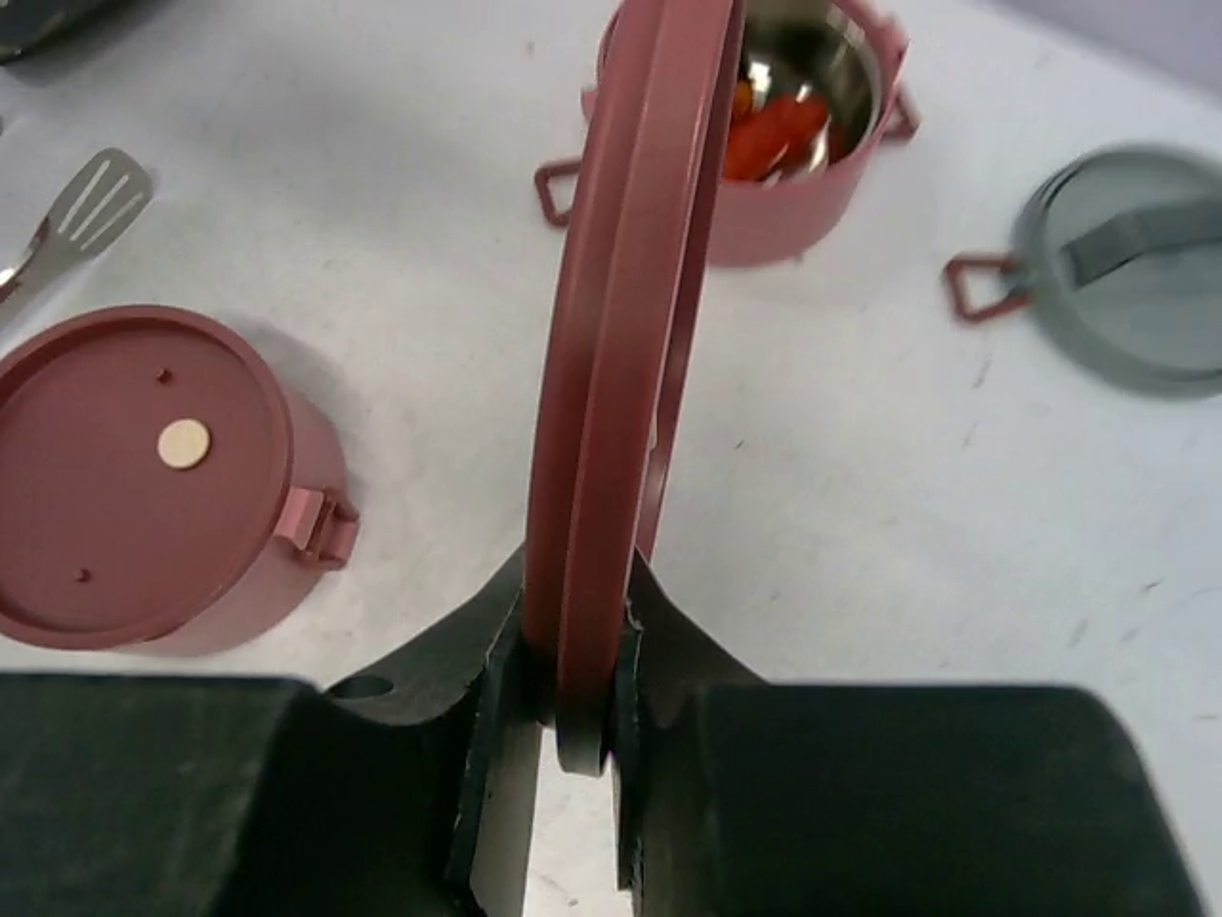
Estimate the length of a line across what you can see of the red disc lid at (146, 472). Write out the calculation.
Actual span ≈ 14.0 cm
Edge pixels: (146, 308), (146, 639)
Span in pixels = 639 − 308 = 331 px
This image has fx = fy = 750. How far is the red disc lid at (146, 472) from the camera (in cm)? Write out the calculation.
Depth = focal length × actual span / span in pixels = 750 × 14.0 / 331 = 31.7 cm
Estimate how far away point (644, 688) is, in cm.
7.5
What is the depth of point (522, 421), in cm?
37.6
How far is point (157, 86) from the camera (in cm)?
44.0
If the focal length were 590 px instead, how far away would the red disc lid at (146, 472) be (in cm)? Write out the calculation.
Depth = focal length × actual span / span in pixels = 590 × 14.0 / 331 = 25.0 cm
